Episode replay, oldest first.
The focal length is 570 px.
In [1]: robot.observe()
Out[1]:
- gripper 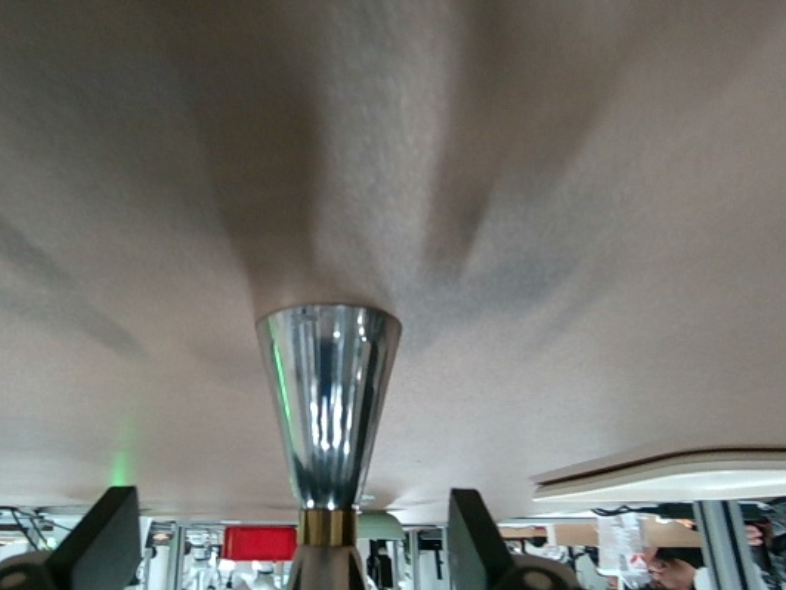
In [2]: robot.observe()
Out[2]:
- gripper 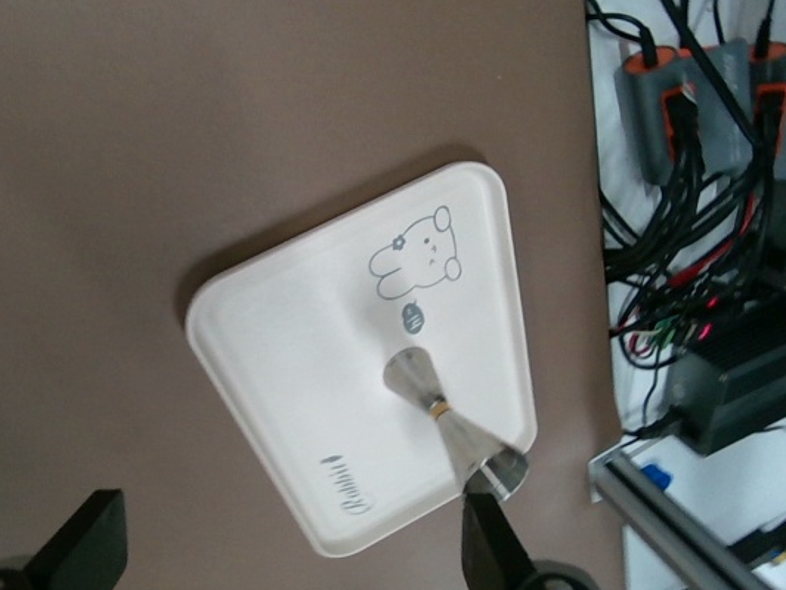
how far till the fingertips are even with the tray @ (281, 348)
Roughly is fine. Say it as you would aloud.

Twenty-two centimetres.

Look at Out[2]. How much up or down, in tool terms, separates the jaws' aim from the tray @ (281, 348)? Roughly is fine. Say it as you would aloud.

Up two centimetres.

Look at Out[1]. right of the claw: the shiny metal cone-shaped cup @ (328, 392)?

Yep.

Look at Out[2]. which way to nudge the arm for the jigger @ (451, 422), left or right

Right.

